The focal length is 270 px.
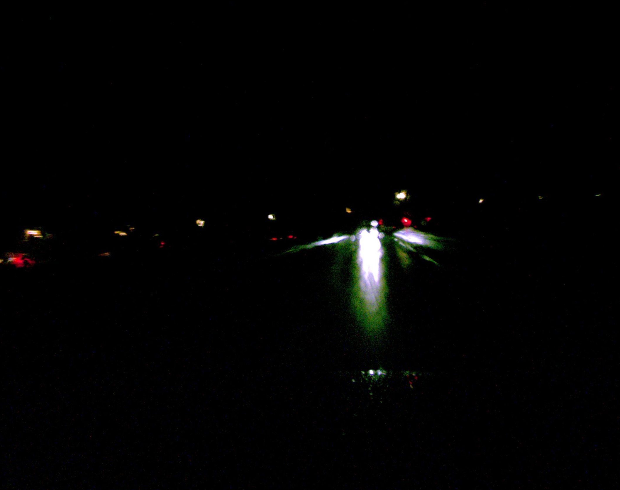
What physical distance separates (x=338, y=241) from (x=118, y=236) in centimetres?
5258

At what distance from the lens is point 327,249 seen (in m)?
22.6

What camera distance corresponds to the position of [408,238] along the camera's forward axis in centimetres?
2260

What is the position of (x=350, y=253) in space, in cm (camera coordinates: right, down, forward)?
(290, 56, 1790)

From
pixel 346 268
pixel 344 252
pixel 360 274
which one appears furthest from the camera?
pixel 344 252

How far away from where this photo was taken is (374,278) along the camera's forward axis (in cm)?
907

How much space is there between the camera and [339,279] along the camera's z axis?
9078 mm

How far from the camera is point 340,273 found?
33.4 feet

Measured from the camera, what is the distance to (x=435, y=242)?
12077mm

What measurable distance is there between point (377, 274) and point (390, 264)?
276cm

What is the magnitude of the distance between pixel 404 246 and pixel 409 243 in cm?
112

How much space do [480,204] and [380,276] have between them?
269 ft

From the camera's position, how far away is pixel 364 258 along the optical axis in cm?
1489

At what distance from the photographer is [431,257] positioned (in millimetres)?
12712

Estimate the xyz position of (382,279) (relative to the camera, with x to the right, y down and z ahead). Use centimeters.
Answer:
(246, 116, 872)

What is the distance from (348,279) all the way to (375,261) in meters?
4.57

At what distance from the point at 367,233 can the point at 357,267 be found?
36624 mm

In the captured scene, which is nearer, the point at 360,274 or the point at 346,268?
the point at 360,274

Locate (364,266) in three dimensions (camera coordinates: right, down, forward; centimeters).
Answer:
(262, 96, 1209)

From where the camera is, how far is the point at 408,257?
14.7 meters

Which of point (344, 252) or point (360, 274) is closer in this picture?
point (360, 274)

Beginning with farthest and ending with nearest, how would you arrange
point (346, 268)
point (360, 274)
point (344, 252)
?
point (344, 252)
point (346, 268)
point (360, 274)
